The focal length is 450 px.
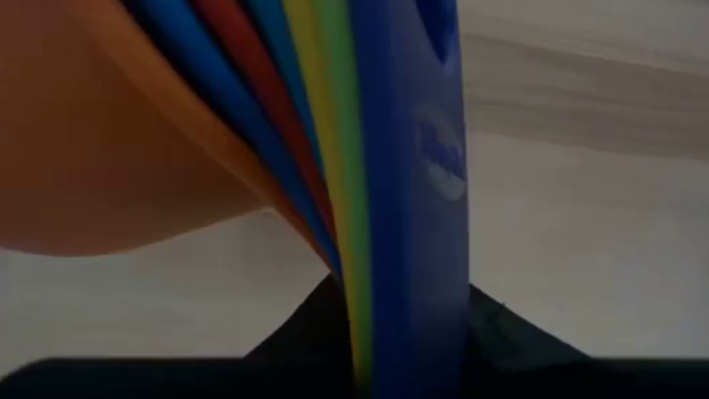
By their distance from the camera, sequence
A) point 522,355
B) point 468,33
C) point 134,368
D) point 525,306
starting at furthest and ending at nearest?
point 525,306 → point 468,33 → point 522,355 → point 134,368

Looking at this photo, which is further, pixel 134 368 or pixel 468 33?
pixel 468 33

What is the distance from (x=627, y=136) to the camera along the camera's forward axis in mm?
144

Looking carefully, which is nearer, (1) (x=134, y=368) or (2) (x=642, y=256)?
(1) (x=134, y=368)

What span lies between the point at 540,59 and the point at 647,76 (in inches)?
1.48

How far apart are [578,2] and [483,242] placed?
0.255 ft

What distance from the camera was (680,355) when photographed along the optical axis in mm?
170

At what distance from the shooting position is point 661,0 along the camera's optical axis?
13.5 centimetres

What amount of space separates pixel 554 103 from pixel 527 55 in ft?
0.057

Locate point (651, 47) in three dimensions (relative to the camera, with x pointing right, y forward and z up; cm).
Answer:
(9.3, 13.8, 4.7)

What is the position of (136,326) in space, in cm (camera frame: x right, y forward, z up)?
(-6.6, 13.4, -3.9)

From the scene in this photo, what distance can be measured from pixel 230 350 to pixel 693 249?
0.165m

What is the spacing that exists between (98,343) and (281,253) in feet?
0.203

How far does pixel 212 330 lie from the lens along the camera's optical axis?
0.139 m

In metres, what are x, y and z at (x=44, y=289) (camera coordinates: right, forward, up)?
(-0.090, 0.128, -0.026)

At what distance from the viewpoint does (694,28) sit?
139 millimetres

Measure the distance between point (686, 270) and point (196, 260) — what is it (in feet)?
0.558

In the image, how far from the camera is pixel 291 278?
0.138 metres

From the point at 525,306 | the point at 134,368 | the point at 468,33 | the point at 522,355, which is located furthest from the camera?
the point at 525,306

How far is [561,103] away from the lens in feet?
0.452

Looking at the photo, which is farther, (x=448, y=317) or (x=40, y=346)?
(x=40, y=346)

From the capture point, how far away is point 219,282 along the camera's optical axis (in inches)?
5.32

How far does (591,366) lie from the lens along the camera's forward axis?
0.038 meters
